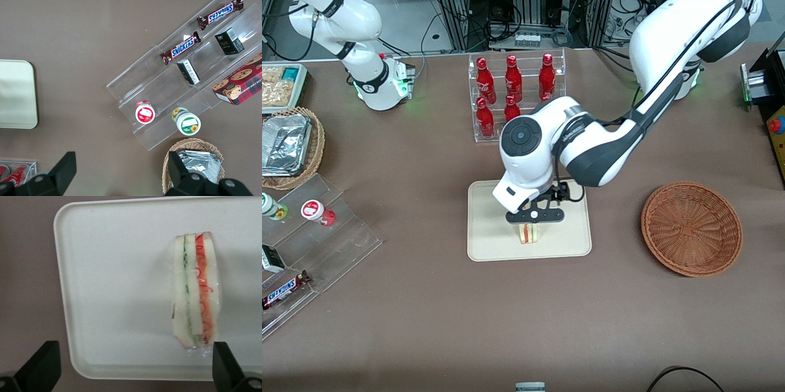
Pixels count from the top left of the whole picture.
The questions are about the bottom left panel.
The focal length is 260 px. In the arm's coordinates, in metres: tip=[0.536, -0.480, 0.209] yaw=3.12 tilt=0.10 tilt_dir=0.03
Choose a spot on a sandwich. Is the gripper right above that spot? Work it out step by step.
Sandwich: at (196, 291)
Where the gripper would land: (163, 274)
Gap right in the image: about 0.043 m
Gap up in the image: about -0.004 m
Image right, in the arm's axes = (cos(yaw), sin(yaw)) = (cos(3.12), sin(3.12)) = (-1.000, 0.022)
Image up, in the arm's axes = (-sin(yaw), cos(yaw)) = (-0.022, -1.000)
Move = gap right * image right + gap up * image up = 0.043 * (-1.000, 0.022) + (-0.004) * (-0.022, -1.000) = (-0.043, 0.005) m
New position = tip + move = (0.536, -0.480) + (-0.043, 0.005) = (0.493, -0.475) m
Length of the move = sqrt((-0.043)^2 + 0.005^2) = 0.043 m
Lined up (within 0.02 m)? 0.043 >= 0.02, so no
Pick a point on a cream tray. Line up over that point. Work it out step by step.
Cream tray: at (117, 264)
Where the gripper would land: (163, 274)
Gap right in the image: about -0.065 m
Gap up in the image: about 0.014 m
Image right, in the arm's axes = (cos(yaw), sin(yaw)) = (cos(3.12), sin(3.12)) = (-1.000, 0.022)
Image up, in the arm's axes = (-sin(yaw), cos(yaw)) = (-0.022, -1.000)
Move = gap right * image right + gap up * image up = -0.065 * (-1.000, 0.022) + 0.014 * (-0.022, -1.000) = (0.065, -0.015) m
New position = tip + move = (0.536, -0.480) + (0.065, -0.015) = (0.601, -0.495) m
Length of the move = sqrt(0.065^2 + (-0.015)^2) = 0.067 m
Lined up already (within 0.02 m)? 0.067 >= 0.02, so no
